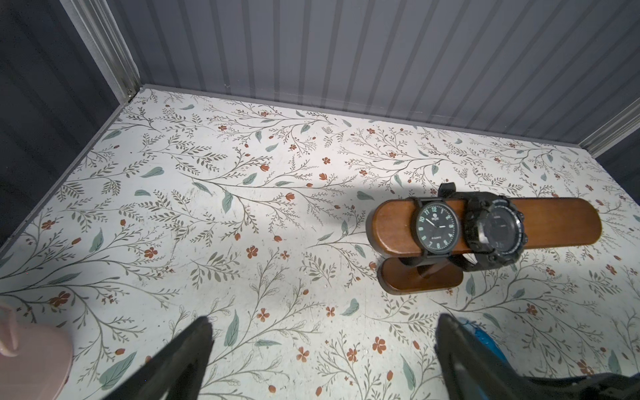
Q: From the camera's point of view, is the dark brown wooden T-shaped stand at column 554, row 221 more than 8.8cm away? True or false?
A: True
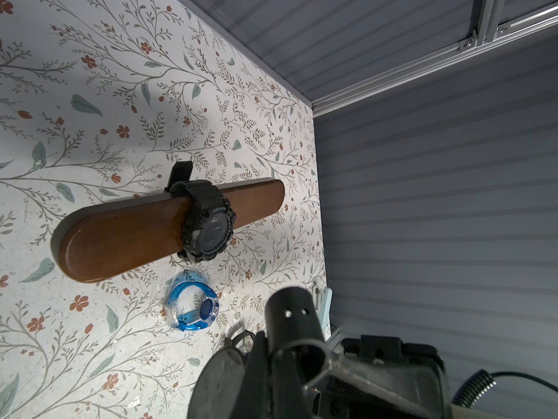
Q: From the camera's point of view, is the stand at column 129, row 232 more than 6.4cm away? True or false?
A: True
